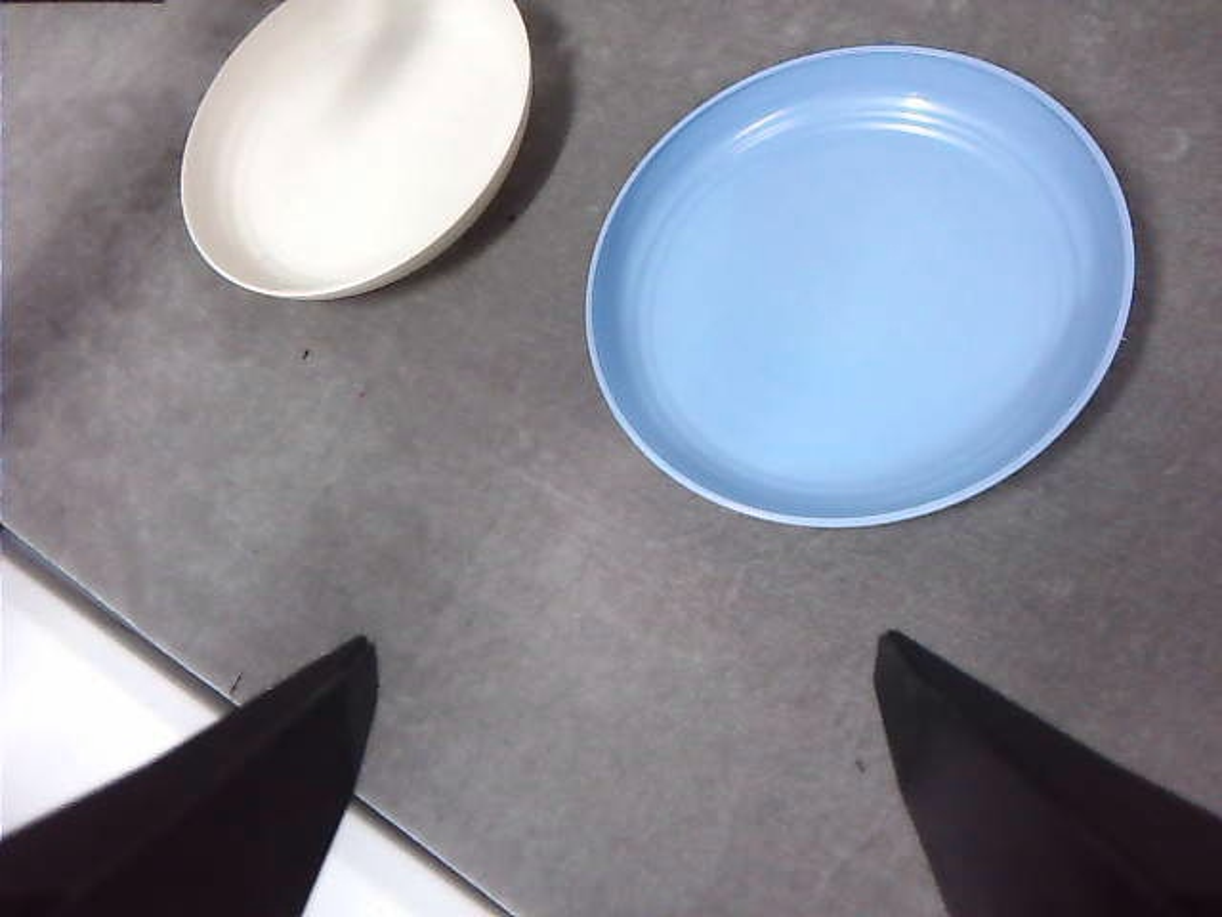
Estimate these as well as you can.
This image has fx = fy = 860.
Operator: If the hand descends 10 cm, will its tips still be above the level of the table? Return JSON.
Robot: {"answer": true}
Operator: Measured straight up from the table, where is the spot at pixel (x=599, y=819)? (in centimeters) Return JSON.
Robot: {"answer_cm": 0.0}
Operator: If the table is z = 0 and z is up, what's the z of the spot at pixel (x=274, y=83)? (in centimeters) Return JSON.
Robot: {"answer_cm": 1.6}
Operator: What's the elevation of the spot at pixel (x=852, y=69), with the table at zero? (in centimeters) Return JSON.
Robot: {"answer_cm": 2.0}
